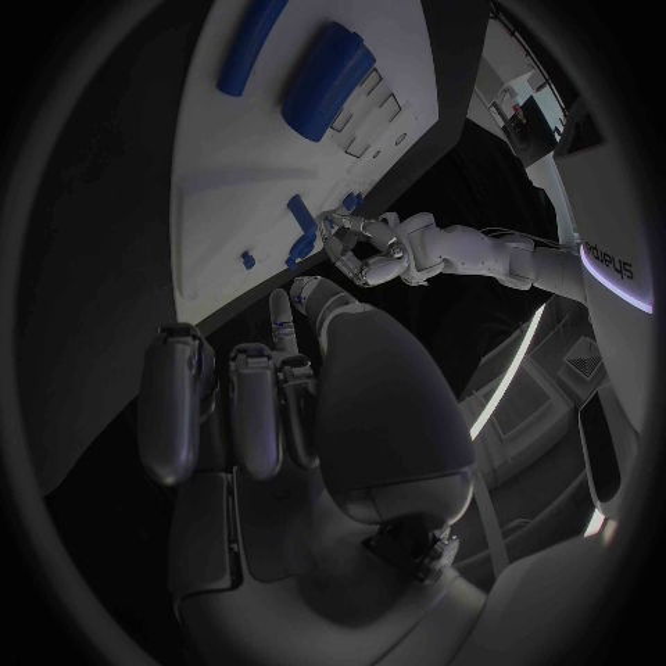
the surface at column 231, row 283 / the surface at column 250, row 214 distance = 12.2 centimeters
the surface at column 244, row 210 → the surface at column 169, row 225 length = 6.0 centimeters
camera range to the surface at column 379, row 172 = 29.6 centimeters
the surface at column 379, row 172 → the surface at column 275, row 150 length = 25.8 centimeters
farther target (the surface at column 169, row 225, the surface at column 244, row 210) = the surface at column 244, row 210
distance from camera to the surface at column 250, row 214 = 14.3 centimeters
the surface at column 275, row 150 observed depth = 11.7 centimeters
